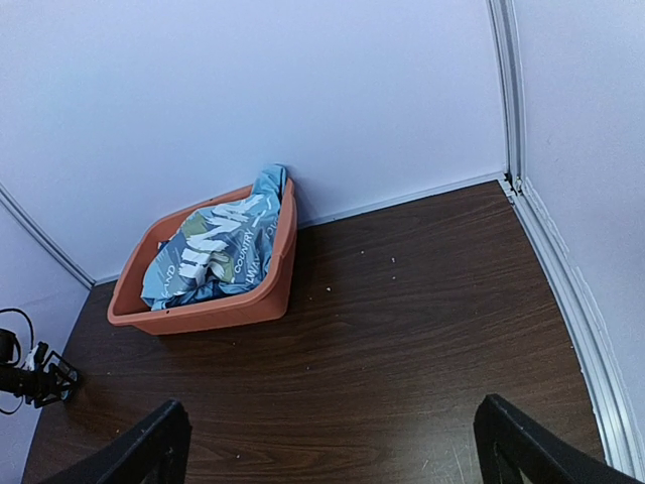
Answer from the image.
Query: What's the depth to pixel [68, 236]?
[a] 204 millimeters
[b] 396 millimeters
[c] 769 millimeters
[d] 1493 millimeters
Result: [c]
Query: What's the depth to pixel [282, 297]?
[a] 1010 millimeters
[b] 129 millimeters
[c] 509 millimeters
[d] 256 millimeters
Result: [c]
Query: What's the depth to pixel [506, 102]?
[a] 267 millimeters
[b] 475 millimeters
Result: [b]
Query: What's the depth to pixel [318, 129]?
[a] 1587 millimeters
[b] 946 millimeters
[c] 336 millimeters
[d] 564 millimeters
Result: [d]
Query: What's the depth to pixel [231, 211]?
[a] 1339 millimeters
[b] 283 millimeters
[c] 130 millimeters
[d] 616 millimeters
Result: [d]
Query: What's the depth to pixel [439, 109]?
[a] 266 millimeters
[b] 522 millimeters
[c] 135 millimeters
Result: [b]
